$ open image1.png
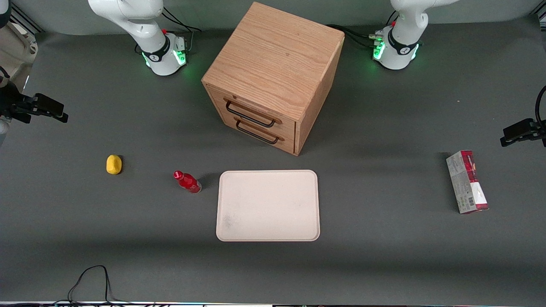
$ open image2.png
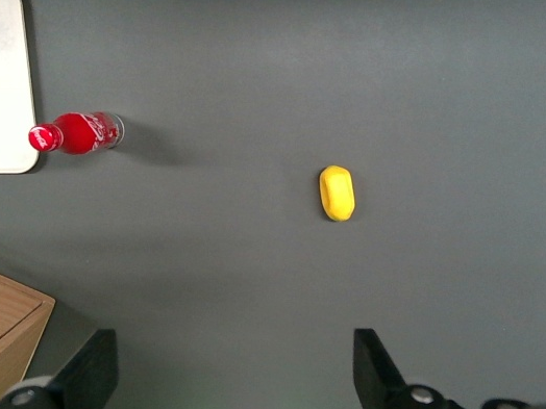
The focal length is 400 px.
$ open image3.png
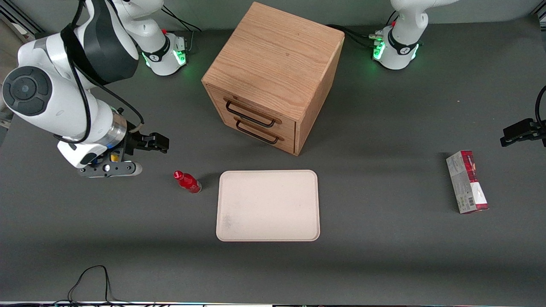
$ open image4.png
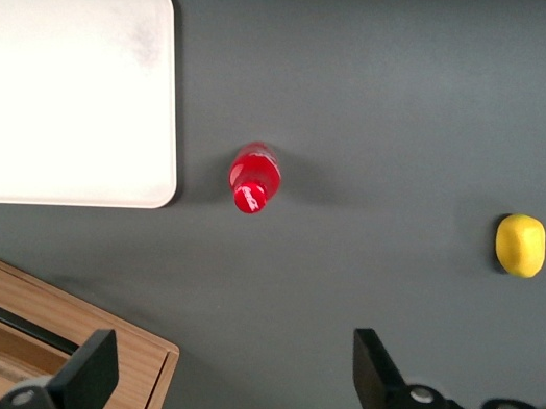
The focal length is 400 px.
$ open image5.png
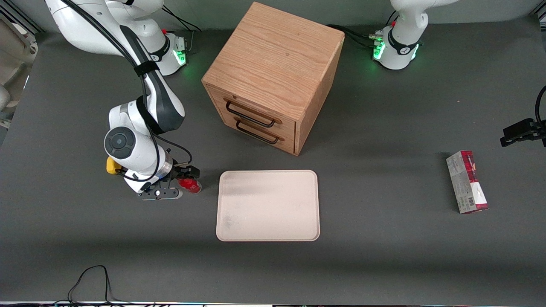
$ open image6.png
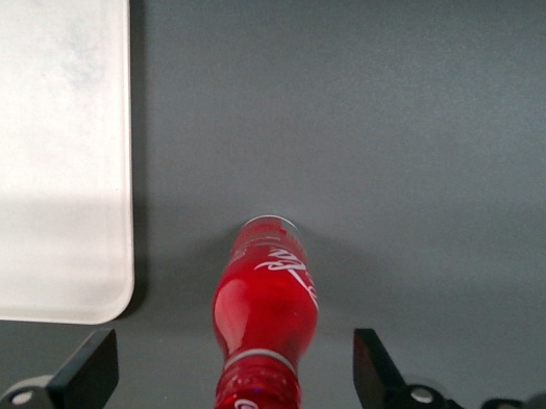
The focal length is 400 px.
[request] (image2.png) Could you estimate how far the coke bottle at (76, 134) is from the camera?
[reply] Roughly 444 mm.
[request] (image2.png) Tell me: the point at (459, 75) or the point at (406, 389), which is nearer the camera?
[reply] The point at (406, 389).
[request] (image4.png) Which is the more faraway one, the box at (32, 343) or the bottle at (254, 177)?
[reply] The box.
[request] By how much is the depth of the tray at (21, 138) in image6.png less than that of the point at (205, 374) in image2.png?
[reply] 389 mm.
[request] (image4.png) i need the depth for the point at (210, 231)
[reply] Roughly 525 mm.
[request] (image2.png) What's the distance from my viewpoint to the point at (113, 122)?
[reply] Roughly 553 mm.
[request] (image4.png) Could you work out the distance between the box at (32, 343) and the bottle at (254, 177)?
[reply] Roughly 320 mm.
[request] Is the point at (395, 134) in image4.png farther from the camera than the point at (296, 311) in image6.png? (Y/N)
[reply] Y.
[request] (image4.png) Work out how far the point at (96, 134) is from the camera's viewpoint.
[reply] Roughly 486 mm.
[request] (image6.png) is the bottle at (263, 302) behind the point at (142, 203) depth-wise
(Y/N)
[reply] N.
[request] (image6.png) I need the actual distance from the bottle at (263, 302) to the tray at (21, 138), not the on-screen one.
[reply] Roughly 233 mm.
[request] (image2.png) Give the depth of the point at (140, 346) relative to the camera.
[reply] Roughly 656 mm.
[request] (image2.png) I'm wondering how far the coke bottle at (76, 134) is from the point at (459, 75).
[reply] Roughly 522 mm.
